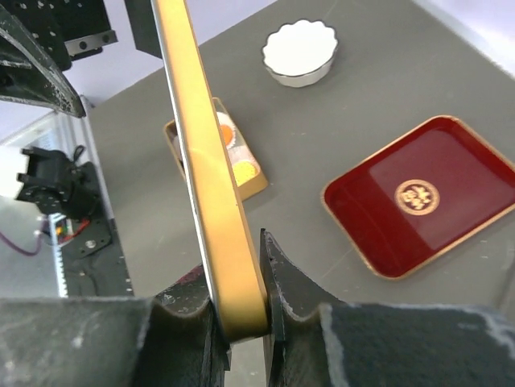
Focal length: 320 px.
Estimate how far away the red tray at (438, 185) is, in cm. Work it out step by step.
Physical span ≈ 23.5 cm
Edge pixels: (352, 239), (493, 150)
Span in the image = √((493 - 352)² + (239 - 150)²) = 167 px
Distance from the camera = focal length · physical span / span in the image = 320 · 23.5 / 167 = 45.0 cm
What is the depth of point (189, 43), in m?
0.106
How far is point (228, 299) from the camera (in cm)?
7.8
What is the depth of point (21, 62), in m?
0.178
